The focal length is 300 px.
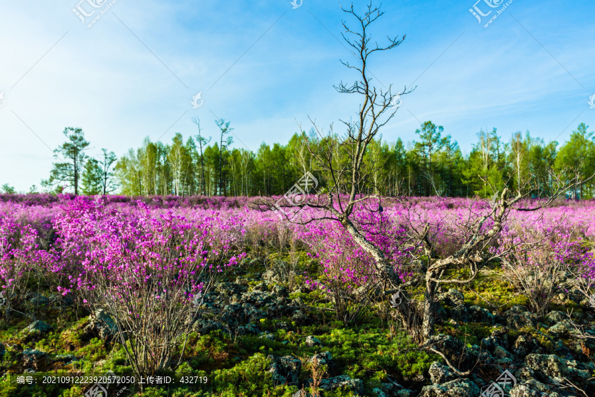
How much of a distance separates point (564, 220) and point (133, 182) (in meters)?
45.3

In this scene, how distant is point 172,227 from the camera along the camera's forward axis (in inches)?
153

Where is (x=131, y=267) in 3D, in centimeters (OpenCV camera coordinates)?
(-173, 72, 314)

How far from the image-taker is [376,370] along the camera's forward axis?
340 cm

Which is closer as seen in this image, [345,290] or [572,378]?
[572,378]

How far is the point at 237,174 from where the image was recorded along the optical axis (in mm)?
39562

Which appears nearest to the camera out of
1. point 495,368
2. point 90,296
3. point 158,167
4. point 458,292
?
point 495,368

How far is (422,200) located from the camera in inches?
845

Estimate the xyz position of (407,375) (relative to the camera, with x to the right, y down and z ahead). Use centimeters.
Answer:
(122, 195, 335)

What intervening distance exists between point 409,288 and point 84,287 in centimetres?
526

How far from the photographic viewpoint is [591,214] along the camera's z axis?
10.8 m

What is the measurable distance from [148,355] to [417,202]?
58.0 feet

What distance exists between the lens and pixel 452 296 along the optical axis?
5.23 m

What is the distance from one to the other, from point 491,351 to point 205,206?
16073 mm

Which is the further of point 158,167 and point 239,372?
point 158,167

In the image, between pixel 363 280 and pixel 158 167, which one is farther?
pixel 158 167

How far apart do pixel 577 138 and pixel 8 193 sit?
4809cm

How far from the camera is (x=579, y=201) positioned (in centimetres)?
2158

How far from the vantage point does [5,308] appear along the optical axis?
184 inches

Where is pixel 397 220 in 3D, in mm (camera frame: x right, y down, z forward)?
(2272, 487, 6867)

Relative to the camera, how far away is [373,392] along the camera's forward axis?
2943mm

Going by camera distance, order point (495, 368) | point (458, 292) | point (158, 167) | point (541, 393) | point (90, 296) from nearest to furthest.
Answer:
point (541, 393)
point (495, 368)
point (90, 296)
point (458, 292)
point (158, 167)

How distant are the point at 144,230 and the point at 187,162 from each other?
36644mm
